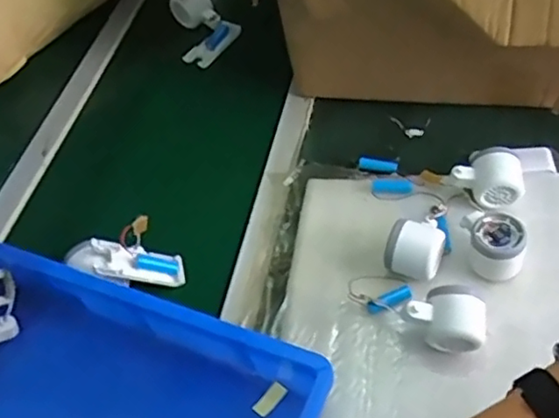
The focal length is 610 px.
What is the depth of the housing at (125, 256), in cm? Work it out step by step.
Opposite edges: (64, 259), (183, 266)
Physical size ≈ 13.4 cm
Apparent size = √((183 − 64)² + (266 − 259)²) = 119 px
Distance from the camera = focal length × physical size ÷ apparent size = 610 × 13.4 ÷ 119 = 68.7 cm
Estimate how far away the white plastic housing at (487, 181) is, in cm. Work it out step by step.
Opposite edges: (449, 178), (523, 178)
Physical size ≈ 8.8 cm
Apparent size = 523 − 449 = 74 px
Distance from the camera = focal length × physical size ÷ apparent size = 610 × 8.8 ÷ 74 = 72.5 cm
